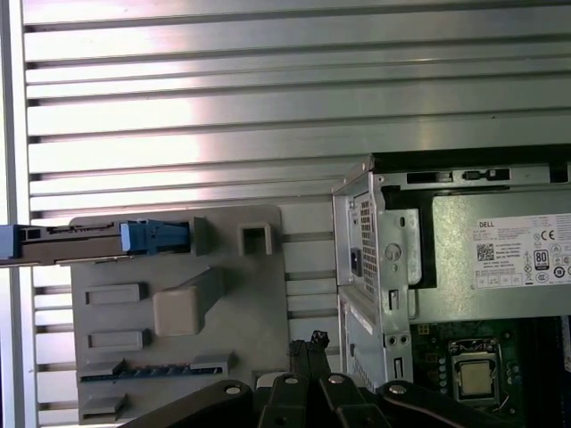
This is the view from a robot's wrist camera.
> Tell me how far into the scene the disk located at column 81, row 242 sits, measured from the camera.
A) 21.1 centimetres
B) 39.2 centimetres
A
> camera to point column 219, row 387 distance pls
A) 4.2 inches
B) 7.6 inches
A
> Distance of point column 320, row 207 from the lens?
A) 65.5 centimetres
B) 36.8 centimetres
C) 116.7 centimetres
B
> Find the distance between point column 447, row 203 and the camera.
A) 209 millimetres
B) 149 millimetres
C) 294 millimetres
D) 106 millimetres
A
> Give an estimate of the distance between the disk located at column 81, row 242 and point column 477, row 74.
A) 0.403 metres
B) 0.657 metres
A
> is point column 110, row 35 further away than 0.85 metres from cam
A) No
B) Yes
A
